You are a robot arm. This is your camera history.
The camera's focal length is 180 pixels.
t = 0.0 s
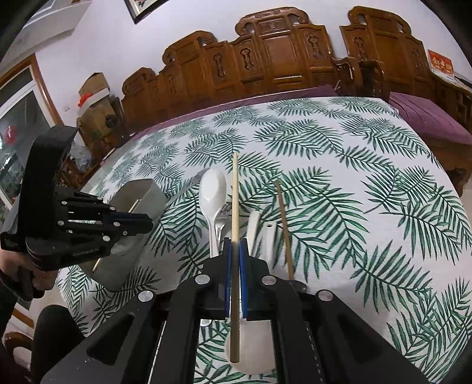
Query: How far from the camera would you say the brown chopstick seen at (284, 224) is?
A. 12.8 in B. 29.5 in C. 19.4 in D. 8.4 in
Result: D.
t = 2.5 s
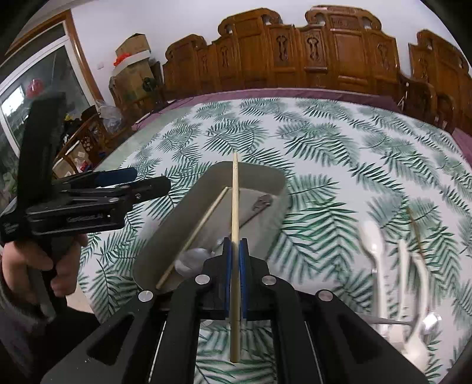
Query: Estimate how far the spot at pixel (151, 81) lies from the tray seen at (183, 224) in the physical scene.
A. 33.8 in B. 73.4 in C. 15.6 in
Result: B.
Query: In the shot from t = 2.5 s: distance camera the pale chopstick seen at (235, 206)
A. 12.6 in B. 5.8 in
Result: B.
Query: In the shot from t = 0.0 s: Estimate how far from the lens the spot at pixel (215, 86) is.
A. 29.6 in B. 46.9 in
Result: B.
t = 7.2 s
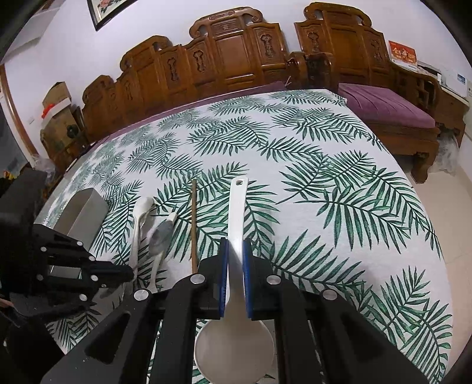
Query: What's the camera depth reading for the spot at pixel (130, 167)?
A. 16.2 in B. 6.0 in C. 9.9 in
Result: A.
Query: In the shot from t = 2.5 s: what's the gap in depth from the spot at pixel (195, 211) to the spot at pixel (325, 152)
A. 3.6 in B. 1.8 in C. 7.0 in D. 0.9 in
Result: B.
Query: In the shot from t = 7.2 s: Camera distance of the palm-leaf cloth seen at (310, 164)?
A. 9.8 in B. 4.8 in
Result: A.
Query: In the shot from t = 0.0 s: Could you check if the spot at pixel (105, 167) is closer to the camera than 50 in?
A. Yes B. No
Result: A.
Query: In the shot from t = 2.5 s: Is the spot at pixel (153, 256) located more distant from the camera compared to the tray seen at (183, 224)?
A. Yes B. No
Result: B.
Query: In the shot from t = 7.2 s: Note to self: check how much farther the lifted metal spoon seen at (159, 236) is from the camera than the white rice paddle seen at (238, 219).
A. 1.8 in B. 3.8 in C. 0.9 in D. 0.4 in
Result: B.
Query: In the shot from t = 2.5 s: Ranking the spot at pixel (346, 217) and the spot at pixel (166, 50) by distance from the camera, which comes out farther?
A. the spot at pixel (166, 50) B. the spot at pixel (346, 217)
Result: A.
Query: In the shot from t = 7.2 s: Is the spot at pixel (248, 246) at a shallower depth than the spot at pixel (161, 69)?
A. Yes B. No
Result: A.
